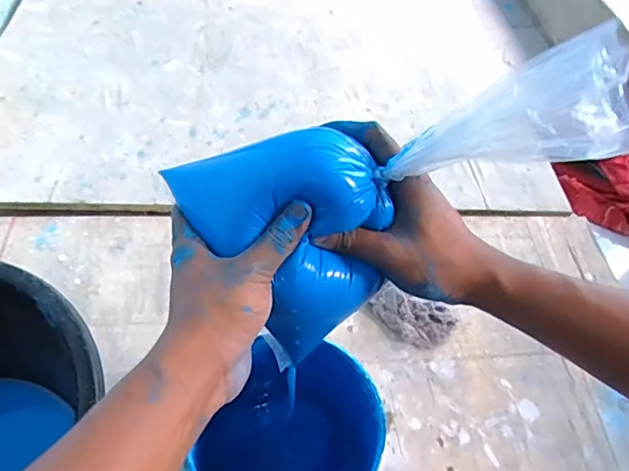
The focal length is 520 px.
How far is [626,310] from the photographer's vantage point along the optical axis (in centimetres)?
31.9

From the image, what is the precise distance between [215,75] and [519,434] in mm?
813

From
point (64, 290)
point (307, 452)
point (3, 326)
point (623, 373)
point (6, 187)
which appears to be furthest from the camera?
point (6, 187)

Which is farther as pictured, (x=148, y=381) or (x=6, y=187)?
(x=6, y=187)

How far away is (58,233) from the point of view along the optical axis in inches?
30.31

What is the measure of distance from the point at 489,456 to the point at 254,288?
1.536ft

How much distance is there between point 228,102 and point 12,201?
406 millimetres

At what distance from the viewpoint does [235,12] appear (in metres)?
1.153

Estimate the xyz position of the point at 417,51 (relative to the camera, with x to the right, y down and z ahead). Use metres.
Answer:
(0.223, -0.400, 1.128)

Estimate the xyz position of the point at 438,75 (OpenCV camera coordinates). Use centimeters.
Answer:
(25.6, -33.1, 107.2)

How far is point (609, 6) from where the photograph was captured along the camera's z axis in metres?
1.150

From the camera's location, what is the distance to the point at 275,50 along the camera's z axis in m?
1.087

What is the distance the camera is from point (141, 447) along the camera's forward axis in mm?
243

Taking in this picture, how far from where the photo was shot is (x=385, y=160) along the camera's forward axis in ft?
1.178

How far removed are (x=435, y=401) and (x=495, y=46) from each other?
98.4 centimetres

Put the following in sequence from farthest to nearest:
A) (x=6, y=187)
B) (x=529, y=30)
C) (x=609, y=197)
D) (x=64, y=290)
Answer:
(x=529, y=30), (x=609, y=197), (x=6, y=187), (x=64, y=290)

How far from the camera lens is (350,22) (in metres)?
1.178

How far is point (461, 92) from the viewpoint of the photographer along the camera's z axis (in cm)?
102.7

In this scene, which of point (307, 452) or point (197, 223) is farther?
point (307, 452)

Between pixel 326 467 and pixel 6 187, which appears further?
pixel 6 187

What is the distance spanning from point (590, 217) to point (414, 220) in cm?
80.7

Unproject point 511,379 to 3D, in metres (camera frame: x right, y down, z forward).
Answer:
(0.267, 0.195, 0.698)

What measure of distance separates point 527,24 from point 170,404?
1.497 metres
